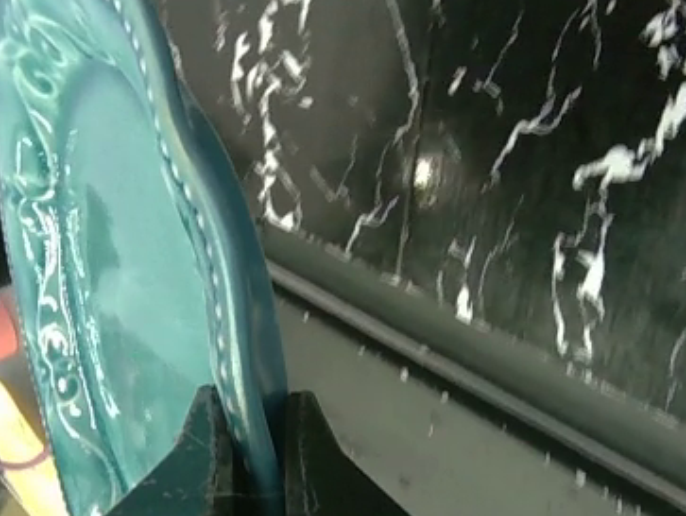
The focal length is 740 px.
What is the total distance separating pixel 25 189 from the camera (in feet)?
0.737

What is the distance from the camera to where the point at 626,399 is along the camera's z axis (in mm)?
265

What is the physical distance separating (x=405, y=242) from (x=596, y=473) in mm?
115

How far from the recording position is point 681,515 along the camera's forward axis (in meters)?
0.266

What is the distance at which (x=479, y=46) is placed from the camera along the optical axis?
10.11 inches

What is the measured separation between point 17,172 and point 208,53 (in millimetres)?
155

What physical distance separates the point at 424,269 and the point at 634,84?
0.112 m

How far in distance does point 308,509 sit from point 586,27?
193 mm

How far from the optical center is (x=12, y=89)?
20.1 centimetres

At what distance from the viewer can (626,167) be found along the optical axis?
0.237 m

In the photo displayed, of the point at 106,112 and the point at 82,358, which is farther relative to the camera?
the point at 82,358

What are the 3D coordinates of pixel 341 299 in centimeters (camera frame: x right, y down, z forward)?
(-0.1, 2.0, 35.7)

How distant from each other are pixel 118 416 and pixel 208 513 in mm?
180

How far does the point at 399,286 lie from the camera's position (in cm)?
32.3

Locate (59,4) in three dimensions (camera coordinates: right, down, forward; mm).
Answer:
(-63, -56, 162)

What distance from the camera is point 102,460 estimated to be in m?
0.250

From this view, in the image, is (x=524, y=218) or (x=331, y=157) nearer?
(x=524, y=218)

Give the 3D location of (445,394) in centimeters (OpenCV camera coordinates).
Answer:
(4.4, 5.9, 32.3)

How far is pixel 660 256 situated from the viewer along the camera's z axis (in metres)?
0.239

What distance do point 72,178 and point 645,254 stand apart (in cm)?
17.7

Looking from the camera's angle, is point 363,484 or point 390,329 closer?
point 363,484

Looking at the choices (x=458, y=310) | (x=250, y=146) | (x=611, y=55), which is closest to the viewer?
(x=611, y=55)

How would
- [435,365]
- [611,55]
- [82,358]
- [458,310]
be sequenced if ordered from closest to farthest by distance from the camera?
[611,55] → [82,358] → [458,310] → [435,365]
